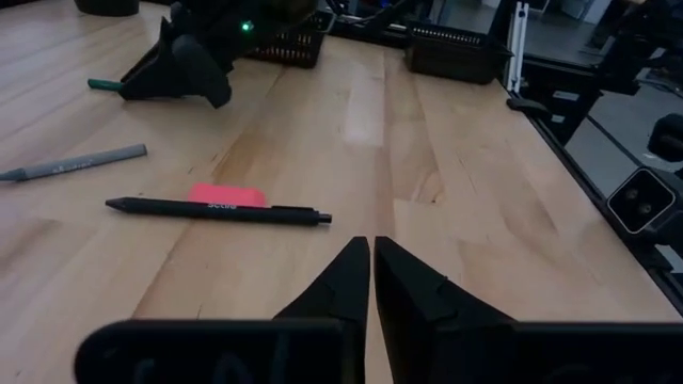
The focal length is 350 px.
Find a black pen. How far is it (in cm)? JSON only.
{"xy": [279, 214], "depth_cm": 23.6}
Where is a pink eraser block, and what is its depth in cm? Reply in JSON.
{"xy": [205, 193], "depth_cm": 24.1}
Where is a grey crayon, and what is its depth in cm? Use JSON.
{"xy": [60, 166], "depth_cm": 24.1}
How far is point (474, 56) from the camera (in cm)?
50.9
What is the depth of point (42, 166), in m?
0.236
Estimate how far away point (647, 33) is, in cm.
57.4
